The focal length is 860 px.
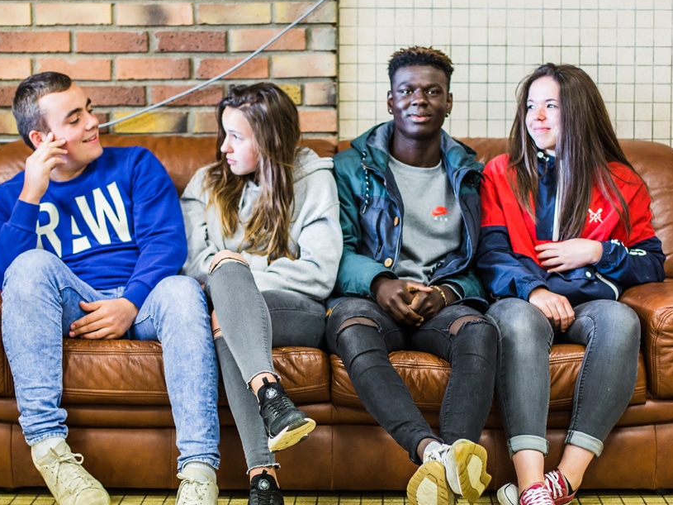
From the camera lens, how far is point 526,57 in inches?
108

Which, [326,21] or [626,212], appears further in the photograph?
[326,21]

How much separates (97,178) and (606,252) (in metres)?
1.34

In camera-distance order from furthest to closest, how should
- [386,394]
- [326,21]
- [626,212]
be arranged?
[326,21]
[626,212]
[386,394]

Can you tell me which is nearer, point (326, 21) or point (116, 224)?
point (116, 224)

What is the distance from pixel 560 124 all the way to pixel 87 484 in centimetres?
148

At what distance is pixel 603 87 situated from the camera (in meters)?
2.76

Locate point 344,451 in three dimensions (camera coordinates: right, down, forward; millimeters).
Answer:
(20, 466, 2008)

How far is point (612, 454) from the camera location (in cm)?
199

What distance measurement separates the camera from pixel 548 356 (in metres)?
1.91

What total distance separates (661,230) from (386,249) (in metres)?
0.81

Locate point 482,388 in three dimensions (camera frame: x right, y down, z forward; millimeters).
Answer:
(311, 288, 1807)

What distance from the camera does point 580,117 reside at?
2260 millimetres

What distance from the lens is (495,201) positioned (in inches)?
89.5

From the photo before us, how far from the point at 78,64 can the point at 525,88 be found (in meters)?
1.40

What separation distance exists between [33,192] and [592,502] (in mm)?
1541

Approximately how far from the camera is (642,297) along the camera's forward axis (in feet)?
6.72

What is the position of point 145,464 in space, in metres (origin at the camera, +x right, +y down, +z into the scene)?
(-0.45, 0.50, 2.05)

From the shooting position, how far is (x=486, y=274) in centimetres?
219

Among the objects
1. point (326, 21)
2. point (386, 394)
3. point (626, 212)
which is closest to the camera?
point (386, 394)

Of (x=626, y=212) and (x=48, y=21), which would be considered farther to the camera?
(x=48, y=21)

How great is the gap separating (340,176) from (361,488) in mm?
830

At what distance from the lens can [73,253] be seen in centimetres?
226
